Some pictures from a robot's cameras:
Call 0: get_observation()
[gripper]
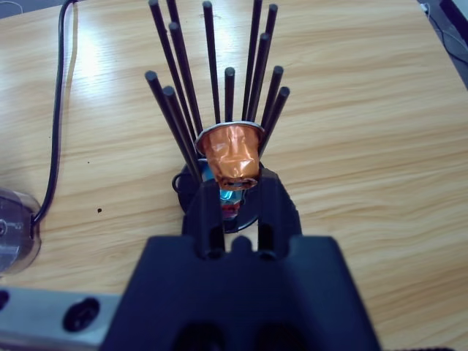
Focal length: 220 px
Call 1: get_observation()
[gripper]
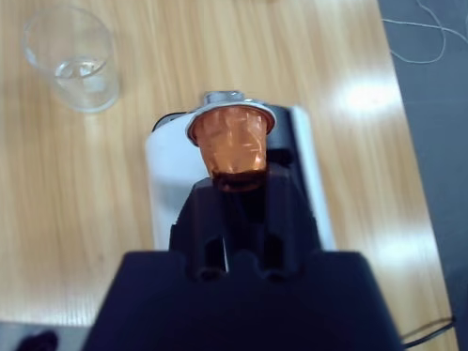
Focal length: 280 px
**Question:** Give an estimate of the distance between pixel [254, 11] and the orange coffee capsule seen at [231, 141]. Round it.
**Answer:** approx. 38 cm

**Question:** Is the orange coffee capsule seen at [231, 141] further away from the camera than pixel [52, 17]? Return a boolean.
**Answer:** false

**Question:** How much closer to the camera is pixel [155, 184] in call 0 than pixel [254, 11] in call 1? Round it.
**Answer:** 15 cm

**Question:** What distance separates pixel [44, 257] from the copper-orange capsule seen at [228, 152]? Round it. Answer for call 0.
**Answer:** approx. 27 cm

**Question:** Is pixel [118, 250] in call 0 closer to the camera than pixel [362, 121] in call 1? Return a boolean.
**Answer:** true

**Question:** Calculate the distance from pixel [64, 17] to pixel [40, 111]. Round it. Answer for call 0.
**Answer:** approx. 17 cm

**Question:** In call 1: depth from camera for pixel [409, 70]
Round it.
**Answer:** approx. 152 cm

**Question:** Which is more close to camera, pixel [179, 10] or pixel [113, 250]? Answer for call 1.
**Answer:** pixel [113, 250]

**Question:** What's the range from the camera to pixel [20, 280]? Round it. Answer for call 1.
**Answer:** approx. 28 cm

